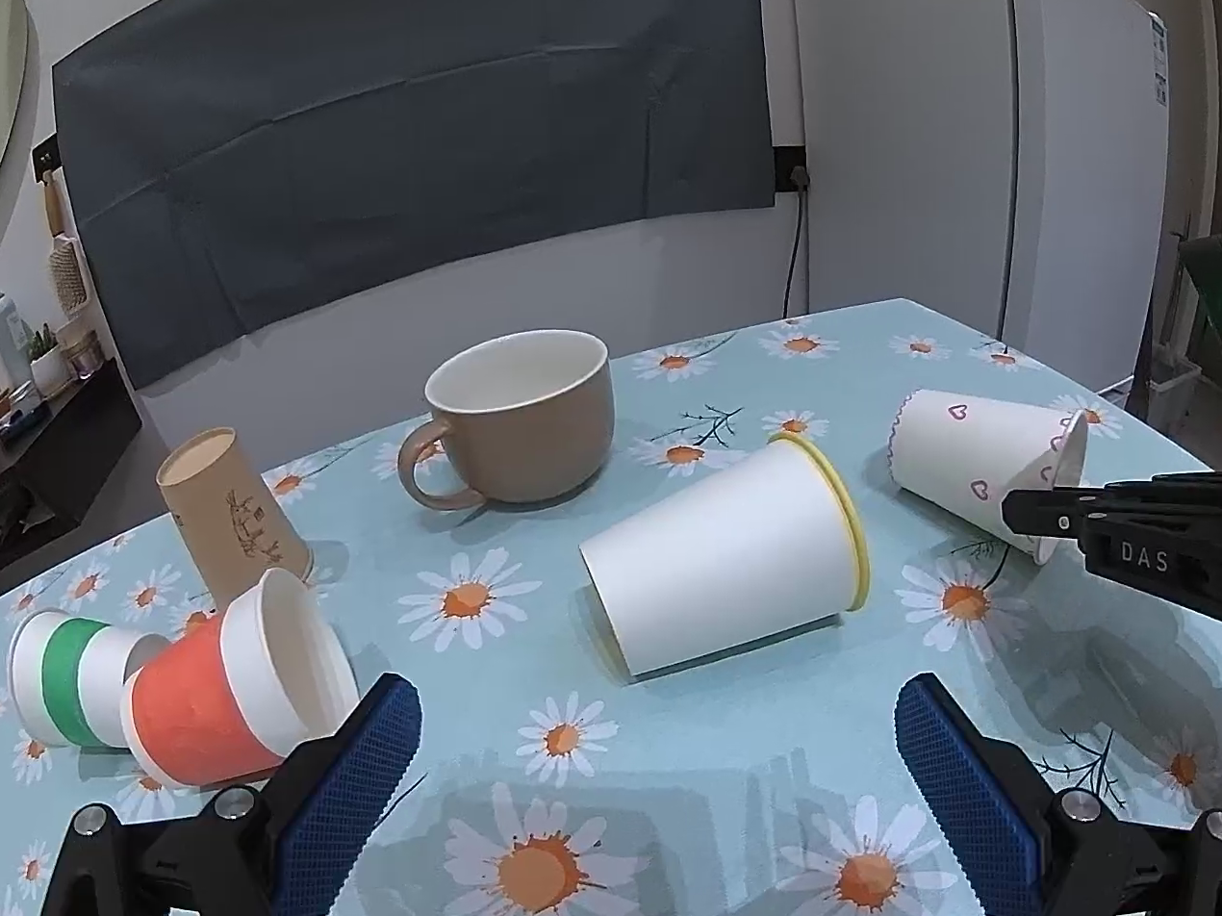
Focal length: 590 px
1. Does nudging the tan ceramic mug on its right side, as the camera sees it, move it farther or closer, relative to the brown paper cup at <229, 512>?
closer
2. To touch the tan ceramic mug and then the brown paper cup at <229, 512>, should the gripper travel to the right or left?
left
